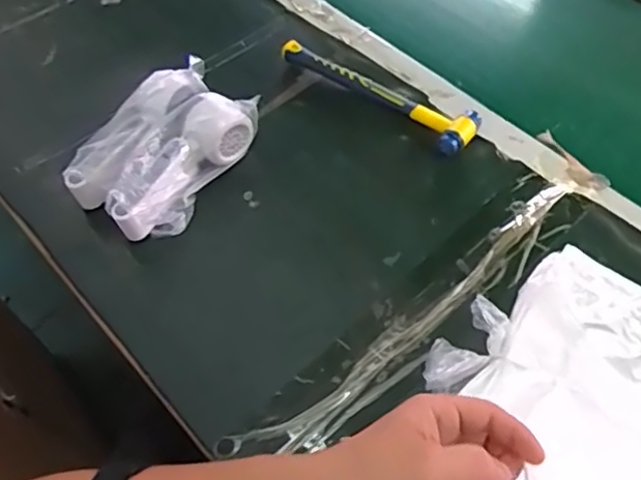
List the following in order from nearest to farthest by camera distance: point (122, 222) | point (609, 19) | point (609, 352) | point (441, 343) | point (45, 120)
point (609, 352) → point (441, 343) → point (122, 222) → point (45, 120) → point (609, 19)

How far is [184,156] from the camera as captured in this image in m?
0.61

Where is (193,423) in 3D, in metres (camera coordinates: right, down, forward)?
(-0.100, 0.145, 0.492)

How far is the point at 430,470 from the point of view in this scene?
12.92 inches

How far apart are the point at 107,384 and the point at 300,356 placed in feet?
3.02

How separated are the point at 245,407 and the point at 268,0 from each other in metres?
0.53

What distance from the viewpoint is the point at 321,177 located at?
63.3 centimetres

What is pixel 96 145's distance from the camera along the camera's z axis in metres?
0.61

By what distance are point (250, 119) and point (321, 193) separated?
103 millimetres

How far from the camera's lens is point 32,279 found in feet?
4.95

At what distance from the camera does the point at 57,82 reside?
74.8 cm

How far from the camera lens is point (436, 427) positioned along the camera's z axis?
0.35 m

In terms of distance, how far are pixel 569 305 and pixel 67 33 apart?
686mm

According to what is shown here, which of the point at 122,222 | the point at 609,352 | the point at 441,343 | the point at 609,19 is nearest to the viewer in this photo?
the point at 609,352

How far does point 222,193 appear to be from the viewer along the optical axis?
627 mm

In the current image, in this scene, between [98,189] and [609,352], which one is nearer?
[609,352]

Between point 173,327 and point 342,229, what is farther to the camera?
point 342,229

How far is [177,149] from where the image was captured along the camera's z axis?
0.60 m

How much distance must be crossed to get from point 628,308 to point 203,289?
0.36 meters

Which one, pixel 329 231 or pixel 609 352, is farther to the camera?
pixel 329 231

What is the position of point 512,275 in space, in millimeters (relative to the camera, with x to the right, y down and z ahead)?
(172, 32, 542)

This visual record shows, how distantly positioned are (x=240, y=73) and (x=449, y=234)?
327 mm

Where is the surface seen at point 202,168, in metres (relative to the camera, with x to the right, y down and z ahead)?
(-0.118, -0.073, 0.629)
